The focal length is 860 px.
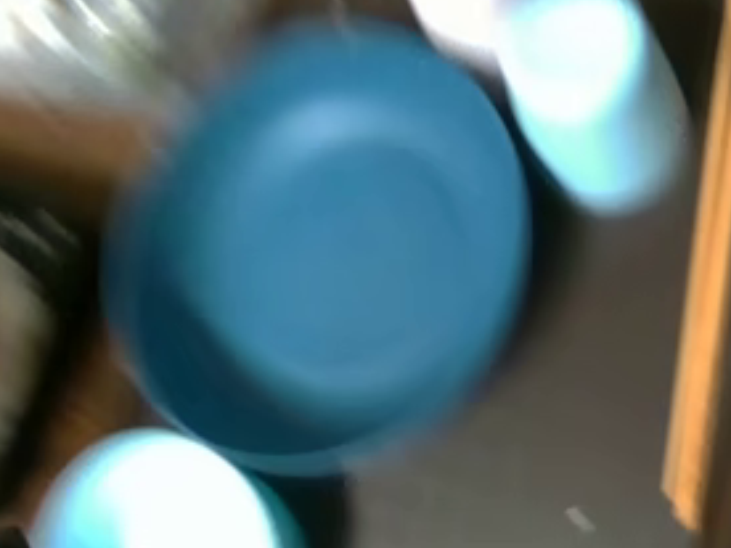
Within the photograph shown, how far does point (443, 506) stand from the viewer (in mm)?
379

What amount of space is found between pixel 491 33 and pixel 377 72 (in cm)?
6.7

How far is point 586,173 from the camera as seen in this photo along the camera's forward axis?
350 millimetres

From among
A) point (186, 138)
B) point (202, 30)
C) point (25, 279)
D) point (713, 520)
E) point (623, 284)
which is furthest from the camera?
point (25, 279)

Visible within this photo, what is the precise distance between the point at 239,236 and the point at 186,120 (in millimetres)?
63

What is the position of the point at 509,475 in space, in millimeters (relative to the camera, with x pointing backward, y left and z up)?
(-370, -64, -88)

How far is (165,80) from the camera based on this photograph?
459 mm

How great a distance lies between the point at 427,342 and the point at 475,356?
0.096 feet

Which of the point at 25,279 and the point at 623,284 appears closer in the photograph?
the point at 623,284

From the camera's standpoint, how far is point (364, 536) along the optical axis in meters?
0.39

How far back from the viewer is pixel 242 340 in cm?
43.9

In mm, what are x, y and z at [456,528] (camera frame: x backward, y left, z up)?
(-374, -41, -112)

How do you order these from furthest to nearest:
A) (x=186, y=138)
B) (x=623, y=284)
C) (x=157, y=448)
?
(x=186, y=138), (x=157, y=448), (x=623, y=284)

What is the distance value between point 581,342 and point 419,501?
0.10 m

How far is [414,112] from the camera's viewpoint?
1.351 feet

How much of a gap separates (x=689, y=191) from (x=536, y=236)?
72 mm

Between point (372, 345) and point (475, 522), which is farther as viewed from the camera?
point (372, 345)

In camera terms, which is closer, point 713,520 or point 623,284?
point 713,520

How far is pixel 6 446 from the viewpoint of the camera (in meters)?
0.48

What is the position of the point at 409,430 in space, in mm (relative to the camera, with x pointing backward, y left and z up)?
(-374, -20, -68)

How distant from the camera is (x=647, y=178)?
0.36 m

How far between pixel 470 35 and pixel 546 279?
11.3cm

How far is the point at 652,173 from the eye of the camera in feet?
1.18
